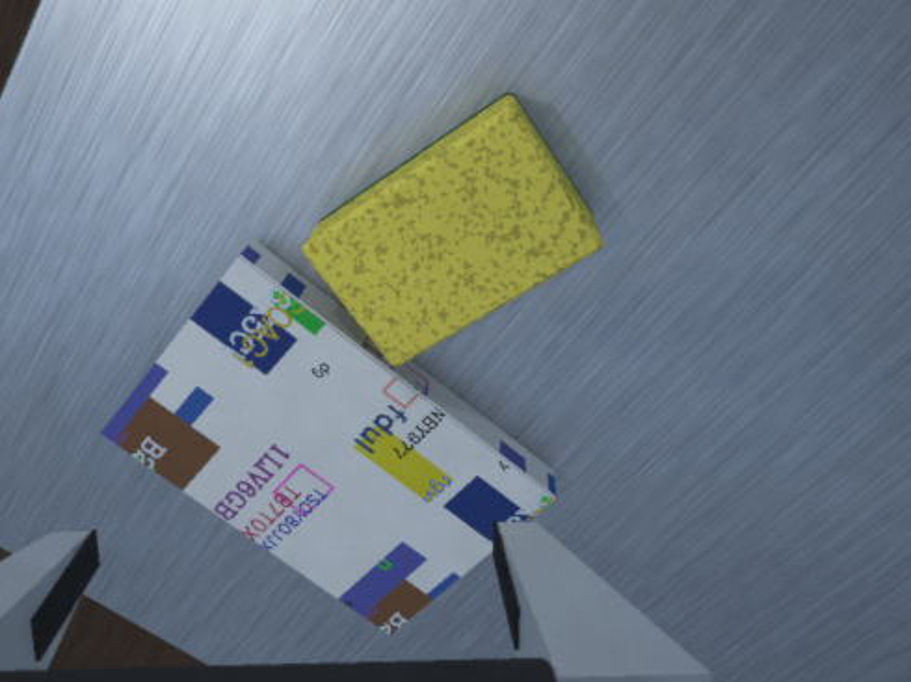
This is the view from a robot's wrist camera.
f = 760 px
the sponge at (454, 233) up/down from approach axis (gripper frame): 29 mm up.
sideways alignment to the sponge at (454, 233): 42 mm right.
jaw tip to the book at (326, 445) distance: 212 mm.
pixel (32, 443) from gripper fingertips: 311 mm.
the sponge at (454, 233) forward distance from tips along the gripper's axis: 156 mm.
